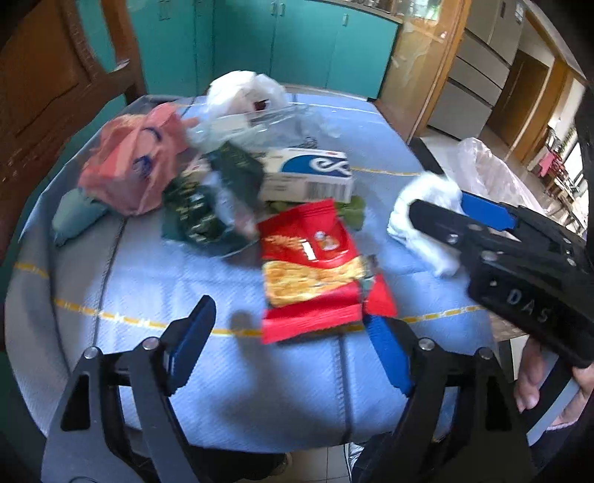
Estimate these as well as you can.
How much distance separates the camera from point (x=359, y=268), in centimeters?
12.0 centimeters
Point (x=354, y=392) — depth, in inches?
4.2 inches
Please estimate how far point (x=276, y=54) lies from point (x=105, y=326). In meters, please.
1.750 meters
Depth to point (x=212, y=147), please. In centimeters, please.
15.0 centimeters
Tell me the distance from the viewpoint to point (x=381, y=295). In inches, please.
4.3 inches
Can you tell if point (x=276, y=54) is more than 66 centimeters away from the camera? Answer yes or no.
yes
